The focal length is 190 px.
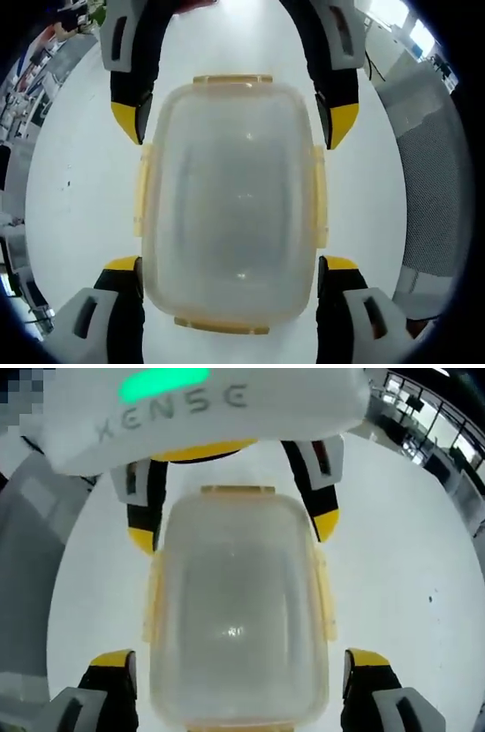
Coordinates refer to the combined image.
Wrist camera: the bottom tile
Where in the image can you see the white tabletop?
(412,585)

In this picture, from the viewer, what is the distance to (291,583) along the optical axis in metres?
0.18

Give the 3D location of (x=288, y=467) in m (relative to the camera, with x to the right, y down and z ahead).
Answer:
(0.077, -0.140, 0.287)

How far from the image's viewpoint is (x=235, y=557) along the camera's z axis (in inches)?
7.49

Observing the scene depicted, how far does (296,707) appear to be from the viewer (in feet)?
0.41

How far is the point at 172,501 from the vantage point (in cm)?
23.9

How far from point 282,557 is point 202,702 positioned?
0.17 meters

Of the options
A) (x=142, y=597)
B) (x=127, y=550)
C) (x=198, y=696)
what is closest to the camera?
(x=198, y=696)

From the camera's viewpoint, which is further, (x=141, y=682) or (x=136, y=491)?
(x=141, y=682)

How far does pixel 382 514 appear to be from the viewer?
25.4cm

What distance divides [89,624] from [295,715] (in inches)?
9.62

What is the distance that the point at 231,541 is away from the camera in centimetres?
19.9

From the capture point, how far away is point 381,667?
61 mm

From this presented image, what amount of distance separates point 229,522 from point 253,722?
0.691 ft

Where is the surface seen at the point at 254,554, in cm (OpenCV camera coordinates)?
(1.2, 0.4, 19.3)

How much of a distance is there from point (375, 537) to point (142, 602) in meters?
0.32

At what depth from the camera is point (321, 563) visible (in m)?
0.20

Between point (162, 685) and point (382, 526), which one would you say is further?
point (382, 526)
